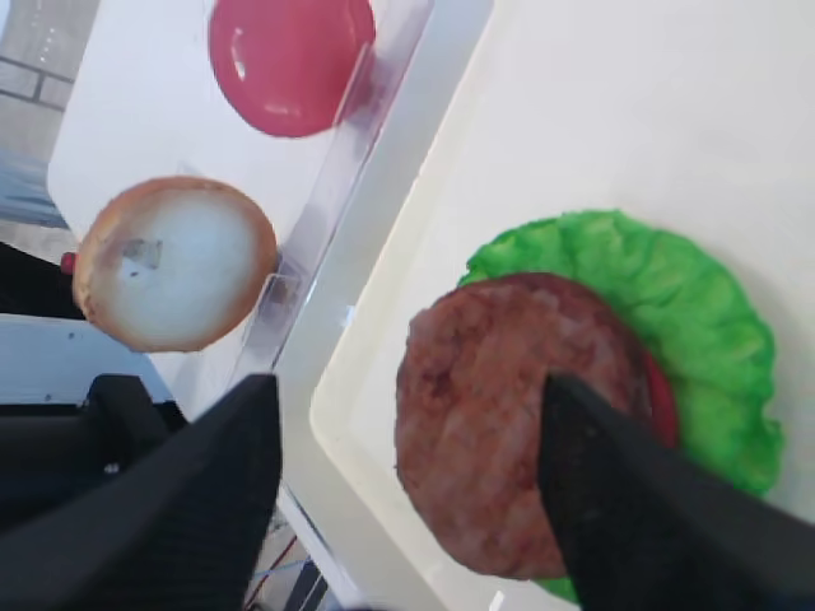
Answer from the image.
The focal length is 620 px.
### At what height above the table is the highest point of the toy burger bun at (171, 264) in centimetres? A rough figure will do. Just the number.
10

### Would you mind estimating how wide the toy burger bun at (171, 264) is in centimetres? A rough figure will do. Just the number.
9

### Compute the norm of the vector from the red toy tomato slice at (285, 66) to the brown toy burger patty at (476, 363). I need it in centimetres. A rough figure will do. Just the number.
16

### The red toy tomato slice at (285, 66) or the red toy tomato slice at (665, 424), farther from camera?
red toy tomato slice at (285, 66)

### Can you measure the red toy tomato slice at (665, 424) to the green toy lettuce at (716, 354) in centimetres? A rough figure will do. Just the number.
2

